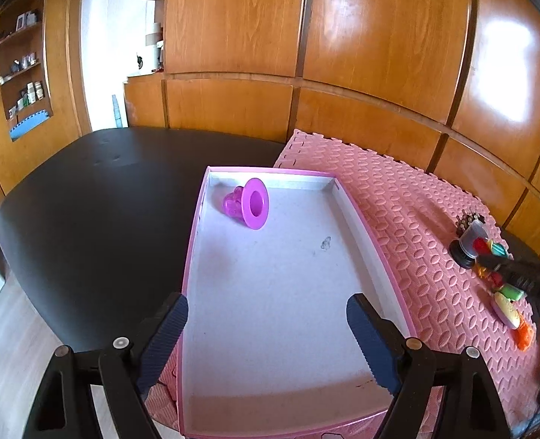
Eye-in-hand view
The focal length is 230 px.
Query: How far away from the viewer does the shallow pink-rimmed box at (287, 288) sit?
Result: 209 millimetres
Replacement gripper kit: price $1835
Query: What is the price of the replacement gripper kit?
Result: $1835
Query: camera to the purple funnel-shaped toy at (247, 203) distance pls
Result: 238 millimetres
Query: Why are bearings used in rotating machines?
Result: Bearings reduce friction and support the moving parts as they turn.
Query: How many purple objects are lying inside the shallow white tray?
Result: Just one
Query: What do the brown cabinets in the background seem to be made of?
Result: Wood
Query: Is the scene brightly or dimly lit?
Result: Brightly
